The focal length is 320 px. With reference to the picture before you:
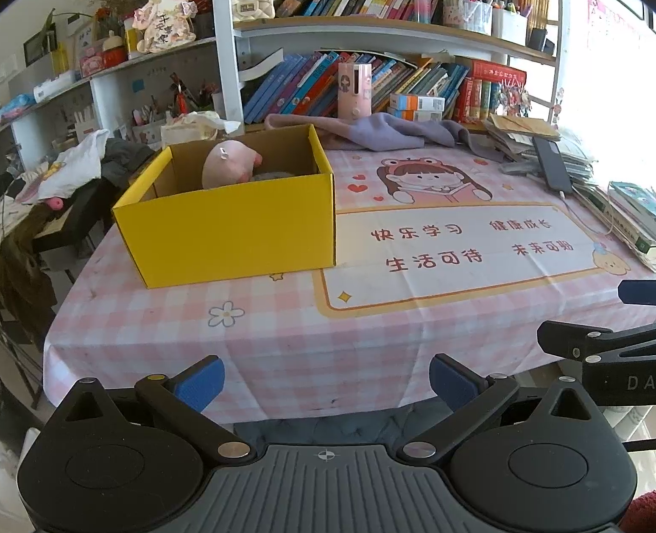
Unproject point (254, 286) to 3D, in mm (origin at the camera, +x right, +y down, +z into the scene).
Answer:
(-83, 23, 349)

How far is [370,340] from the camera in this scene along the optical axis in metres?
0.307

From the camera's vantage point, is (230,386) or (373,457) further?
(230,386)

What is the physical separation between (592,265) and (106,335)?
26.88 inches

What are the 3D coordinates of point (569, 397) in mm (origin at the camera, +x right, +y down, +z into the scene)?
(72, 38, 68)

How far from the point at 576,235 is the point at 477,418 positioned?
1.799ft

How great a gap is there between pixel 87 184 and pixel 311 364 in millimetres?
672

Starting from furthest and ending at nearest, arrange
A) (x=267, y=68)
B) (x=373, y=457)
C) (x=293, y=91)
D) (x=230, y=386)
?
(x=293, y=91)
(x=267, y=68)
(x=230, y=386)
(x=373, y=457)

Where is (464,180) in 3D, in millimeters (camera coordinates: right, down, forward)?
(270, -172, 571)

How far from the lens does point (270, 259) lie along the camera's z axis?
1.146 feet

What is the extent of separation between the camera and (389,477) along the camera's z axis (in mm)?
49

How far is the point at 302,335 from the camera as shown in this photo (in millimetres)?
299

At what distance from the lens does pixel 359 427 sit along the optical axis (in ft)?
2.759

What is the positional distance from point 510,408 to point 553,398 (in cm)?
1.4

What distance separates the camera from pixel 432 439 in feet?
0.199

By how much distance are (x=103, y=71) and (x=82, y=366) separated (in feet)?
2.557

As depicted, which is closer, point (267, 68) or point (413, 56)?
point (267, 68)

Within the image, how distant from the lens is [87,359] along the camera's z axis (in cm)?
29.3

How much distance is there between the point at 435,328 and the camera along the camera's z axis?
31.1cm

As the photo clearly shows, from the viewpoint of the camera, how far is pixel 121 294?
13.51 inches

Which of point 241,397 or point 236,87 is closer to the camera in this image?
point 241,397

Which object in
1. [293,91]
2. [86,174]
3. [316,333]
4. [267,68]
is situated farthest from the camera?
[293,91]

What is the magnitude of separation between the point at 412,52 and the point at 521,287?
0.840 metres
